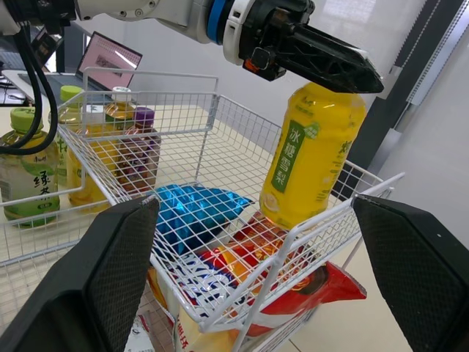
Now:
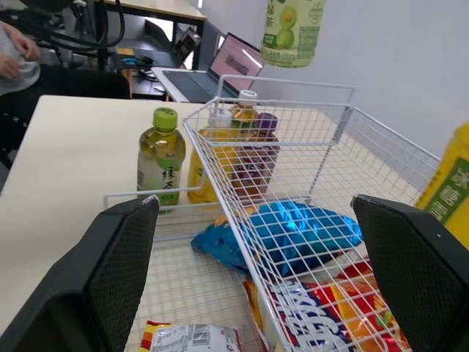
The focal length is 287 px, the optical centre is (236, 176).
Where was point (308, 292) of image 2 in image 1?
[204, 261]
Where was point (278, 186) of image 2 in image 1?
[165, 176]
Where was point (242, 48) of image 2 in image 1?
[112, 48]
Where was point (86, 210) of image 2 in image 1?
out of view
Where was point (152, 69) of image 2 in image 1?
[4, 72]
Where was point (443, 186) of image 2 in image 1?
[285, 144]
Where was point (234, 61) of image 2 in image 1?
[107, 62]
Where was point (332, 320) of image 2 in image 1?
[224, 275]
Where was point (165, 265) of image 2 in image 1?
hidden
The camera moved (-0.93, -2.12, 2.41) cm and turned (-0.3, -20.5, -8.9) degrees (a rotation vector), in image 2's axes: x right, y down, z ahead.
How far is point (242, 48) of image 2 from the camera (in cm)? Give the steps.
In image 1: (112, 48)
Lens distortion: small
Without the rotation = (112, 48) rotated by (0.3, 20.5, 8.9) degrees = (240, 46)
Disparity in x = 240 - 242 = -2 px, too small to triangulate
Depth by eye ≈ 121.1 cm
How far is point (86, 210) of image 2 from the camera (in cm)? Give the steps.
In image 1: out of view, so can't triangulate
Depth by eye ≈ 38.8 cm
